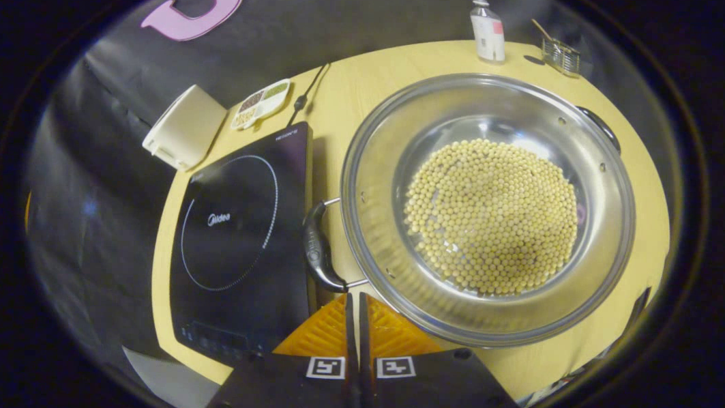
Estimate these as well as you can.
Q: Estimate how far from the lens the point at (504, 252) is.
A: 17.0 centimeters
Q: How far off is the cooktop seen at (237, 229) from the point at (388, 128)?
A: 20.2 centimeters
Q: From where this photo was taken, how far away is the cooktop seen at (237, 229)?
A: 21.5 centimeters
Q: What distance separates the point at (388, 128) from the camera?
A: 20.1 centimeters
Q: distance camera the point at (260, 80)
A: 45.5 centimeters
